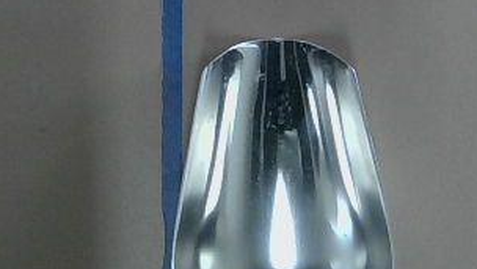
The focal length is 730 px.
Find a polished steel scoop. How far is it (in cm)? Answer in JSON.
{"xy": [283, 254], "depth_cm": 32.5}
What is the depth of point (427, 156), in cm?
35.3
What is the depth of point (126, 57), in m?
0.347
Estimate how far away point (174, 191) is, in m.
0.352
